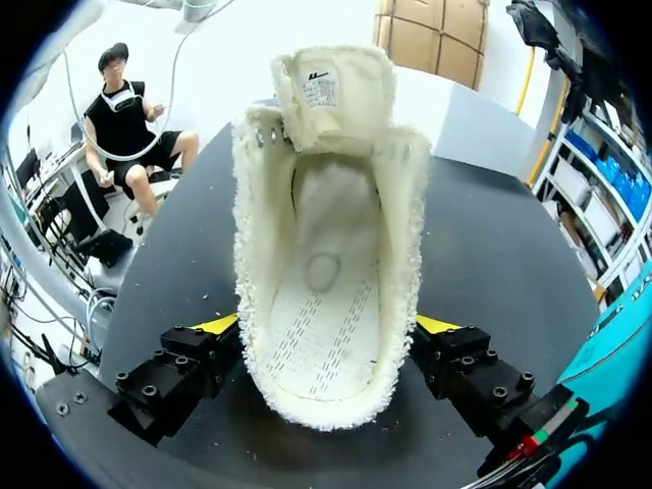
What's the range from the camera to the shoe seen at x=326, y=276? About 135 millimetres.
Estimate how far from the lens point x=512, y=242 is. About 194 millimetres.
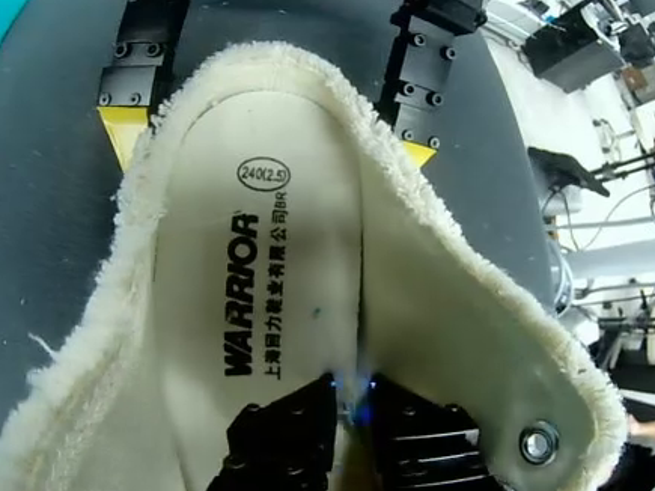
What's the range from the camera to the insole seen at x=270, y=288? About 98 millimetres.
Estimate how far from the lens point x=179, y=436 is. About 83 millimetres.
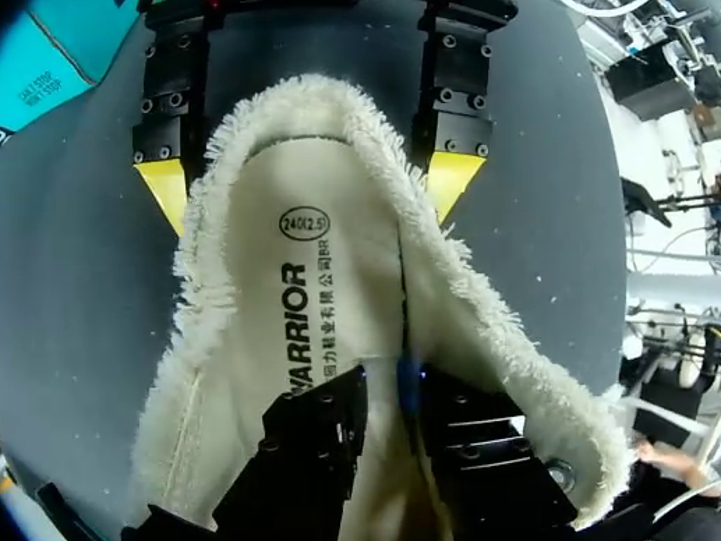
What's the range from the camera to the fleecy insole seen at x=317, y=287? About 103 millimetres.
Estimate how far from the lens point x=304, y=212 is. About 100 millimetres.
